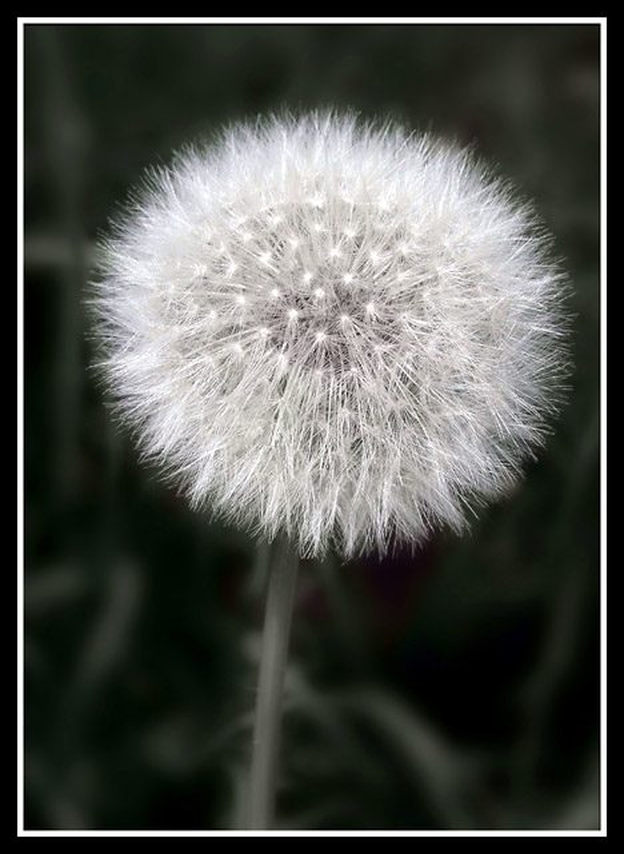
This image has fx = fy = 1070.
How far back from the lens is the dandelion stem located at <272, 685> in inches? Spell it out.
four inches

